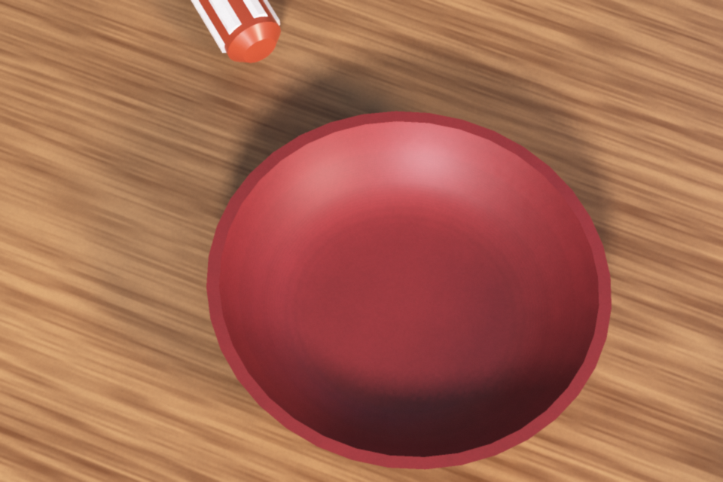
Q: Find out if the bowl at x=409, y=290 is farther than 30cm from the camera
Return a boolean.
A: true
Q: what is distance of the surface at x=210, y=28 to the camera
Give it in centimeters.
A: 54cm
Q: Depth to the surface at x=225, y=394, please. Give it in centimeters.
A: 50cm
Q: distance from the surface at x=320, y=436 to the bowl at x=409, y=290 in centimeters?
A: 5cm
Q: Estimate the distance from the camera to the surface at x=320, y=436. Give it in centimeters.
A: 47cm
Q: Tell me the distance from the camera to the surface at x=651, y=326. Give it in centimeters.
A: 51cm
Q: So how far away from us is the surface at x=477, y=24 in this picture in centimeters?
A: 55cm
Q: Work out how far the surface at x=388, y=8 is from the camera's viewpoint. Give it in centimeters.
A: 56cm
